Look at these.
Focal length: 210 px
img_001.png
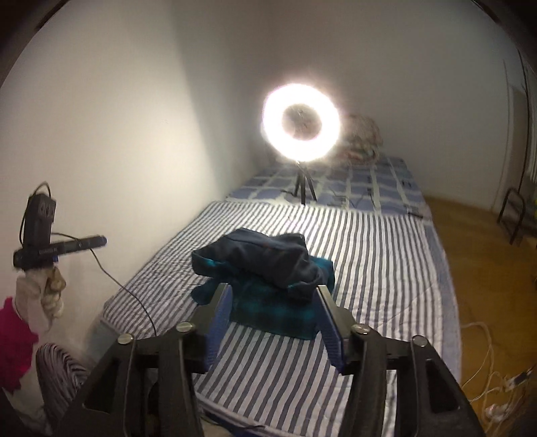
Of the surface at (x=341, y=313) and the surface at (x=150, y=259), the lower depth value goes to the surface at (x=341, y=313).
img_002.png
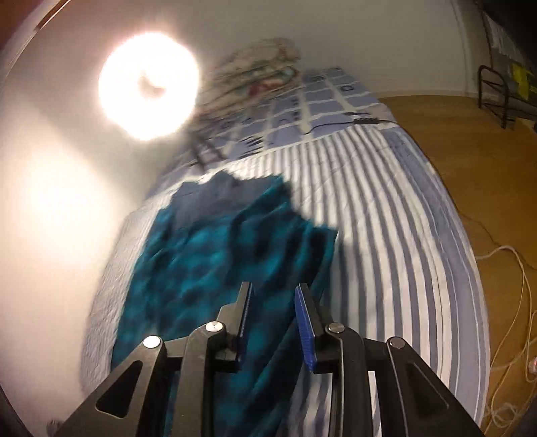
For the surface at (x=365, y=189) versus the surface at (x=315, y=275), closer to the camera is the surface at (x=315, y=275).
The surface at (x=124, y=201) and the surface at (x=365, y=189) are 36.2 in apart.
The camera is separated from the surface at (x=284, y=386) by 7.2 in.
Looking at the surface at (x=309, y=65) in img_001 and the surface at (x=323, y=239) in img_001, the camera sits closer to the surface at (x=323, y=239) in img_001.
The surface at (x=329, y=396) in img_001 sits 10.4 in from the camera.
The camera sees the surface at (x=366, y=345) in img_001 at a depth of 2.7 in.
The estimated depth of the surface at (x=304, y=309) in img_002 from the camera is 3.6 in.
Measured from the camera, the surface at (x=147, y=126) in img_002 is 19.1 in away.
